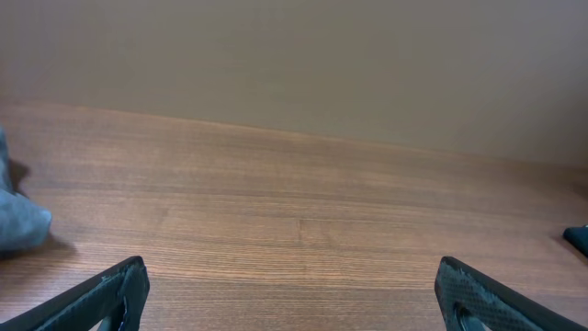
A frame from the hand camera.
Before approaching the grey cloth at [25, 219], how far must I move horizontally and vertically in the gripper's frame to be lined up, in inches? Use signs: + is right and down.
[-9.0, 3.1]
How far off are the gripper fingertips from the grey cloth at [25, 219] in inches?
10.9
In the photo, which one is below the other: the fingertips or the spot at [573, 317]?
the spot at [573, 317]
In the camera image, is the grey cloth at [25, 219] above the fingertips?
yes
